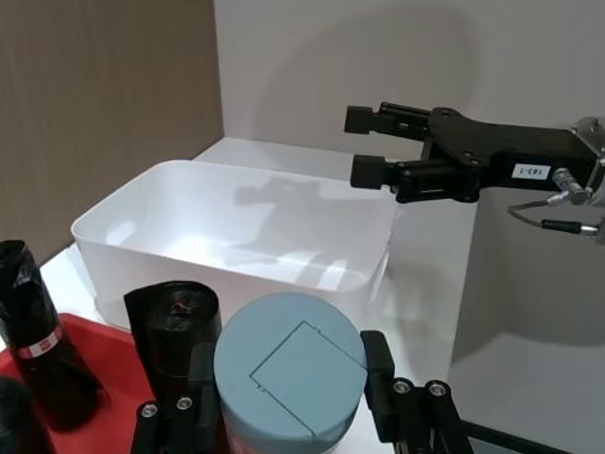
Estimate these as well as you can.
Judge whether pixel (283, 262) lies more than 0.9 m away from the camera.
No
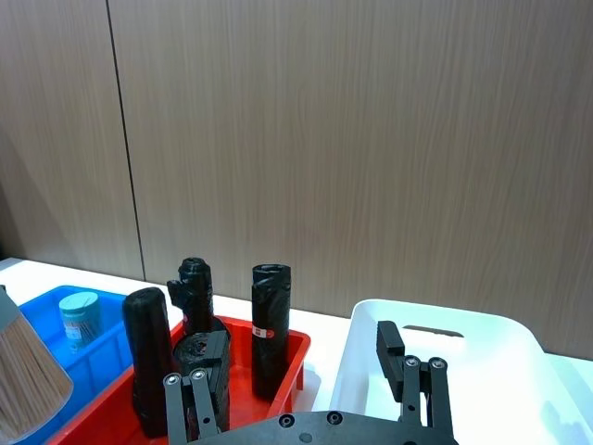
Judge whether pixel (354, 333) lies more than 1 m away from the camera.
No
